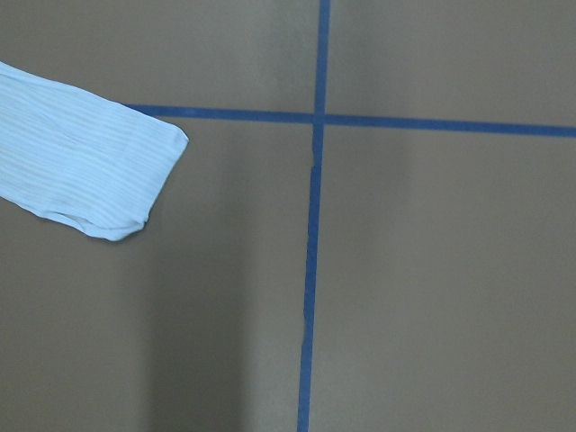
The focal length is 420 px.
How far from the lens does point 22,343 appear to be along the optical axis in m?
0.37

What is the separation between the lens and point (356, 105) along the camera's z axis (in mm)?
385

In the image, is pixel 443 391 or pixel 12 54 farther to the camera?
pixel 12 54

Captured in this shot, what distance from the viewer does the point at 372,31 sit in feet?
1.28

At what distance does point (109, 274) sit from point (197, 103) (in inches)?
6.95

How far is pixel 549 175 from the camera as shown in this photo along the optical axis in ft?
1.24

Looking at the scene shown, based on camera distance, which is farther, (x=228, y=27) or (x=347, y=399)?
(x=228, y=27)

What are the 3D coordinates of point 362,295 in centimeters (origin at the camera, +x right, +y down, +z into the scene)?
(6.6, 7.3, 37.4)

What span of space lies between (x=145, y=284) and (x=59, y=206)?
0.11 m

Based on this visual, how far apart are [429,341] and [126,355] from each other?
271mm

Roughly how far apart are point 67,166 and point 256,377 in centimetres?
25.8

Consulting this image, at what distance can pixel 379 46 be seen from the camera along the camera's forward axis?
388mm

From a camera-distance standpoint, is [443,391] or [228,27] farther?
[228,27]

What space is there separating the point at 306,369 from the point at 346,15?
327mm

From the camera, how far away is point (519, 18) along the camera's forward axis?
387 millimetres

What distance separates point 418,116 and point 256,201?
0.17 meters

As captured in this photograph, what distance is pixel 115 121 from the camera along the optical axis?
1.268 ft

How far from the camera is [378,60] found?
1.270ft

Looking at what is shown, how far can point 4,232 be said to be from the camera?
0.38 metres

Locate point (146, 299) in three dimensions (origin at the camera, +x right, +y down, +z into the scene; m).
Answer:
(-0.129, 0.076, 0.376)

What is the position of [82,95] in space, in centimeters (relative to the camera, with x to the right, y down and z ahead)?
(-19.4, -11.1, 39.0)
